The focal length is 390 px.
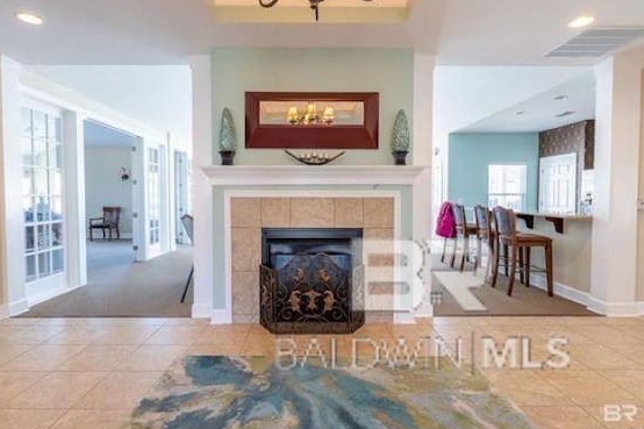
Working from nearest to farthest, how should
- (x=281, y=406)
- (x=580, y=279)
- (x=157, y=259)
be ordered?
(x=281, y=406)
(x=580, y=279)
(x=157, y=259)

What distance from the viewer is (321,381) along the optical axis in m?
2.46

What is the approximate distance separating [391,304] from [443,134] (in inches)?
242

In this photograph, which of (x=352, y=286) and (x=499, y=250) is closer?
(x=352, y=286)

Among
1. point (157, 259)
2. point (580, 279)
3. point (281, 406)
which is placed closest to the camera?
point (281, 406)

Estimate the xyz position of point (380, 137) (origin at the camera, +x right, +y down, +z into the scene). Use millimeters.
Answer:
(532, -700, 3579)

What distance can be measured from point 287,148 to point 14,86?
9.14 ft

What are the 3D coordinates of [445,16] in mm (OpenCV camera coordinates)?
(913, -1462, 2907)

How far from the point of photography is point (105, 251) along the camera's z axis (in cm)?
800

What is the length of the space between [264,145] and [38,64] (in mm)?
2491

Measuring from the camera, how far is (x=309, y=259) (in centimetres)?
331

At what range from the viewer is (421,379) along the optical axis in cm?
252

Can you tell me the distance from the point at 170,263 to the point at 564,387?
5764 mm

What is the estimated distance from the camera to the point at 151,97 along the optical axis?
5.53 m

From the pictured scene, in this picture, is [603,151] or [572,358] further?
[603,151]

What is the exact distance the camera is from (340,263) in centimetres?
351

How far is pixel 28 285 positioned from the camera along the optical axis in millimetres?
4129

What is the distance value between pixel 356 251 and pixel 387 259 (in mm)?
295

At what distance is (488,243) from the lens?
16.9 ft

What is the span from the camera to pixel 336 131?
354 centimetres

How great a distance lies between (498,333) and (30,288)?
470 centimetres

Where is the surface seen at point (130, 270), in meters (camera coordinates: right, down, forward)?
(-2.95, 0.86, 5.97)
